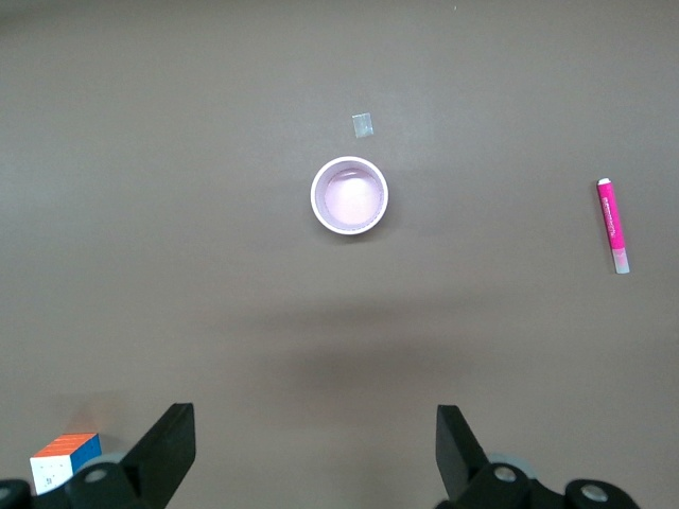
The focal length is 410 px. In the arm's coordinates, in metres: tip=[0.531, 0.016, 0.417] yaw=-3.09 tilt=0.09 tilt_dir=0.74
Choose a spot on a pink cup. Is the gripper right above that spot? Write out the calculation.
Pink cup: pixel (350, 195)
Spot straight below the gripper: (356, 259)
Error right in the picture ≈ -0.006 m
Error up in the picture ≈ 0.089 m
Picture right, in the arm's axes = (cos(yaw), sin(yaw)) = (cos(-3.09), sin(-3.09)) = (-0.999, -0.052)
Picture up, in the arm's axes = (-sin(yaw), cos(yaw)) = (0.052, -0.999)
Move = error right · picture right + error up · picture up = -0.006 · (-0.999, -0.052) + 0.089 · (0.052, -0.999) = (0.011, -0.089) m
Target = tip + move = (0.531, 0.016) + (0.011, -0.089) = (0.542, -0.073) m
Distance to move = √(0.011² + (-0.089)²) = 0.090 m
Lined up (within 0.02 m)? 0.090 ≥ 0.02, so no
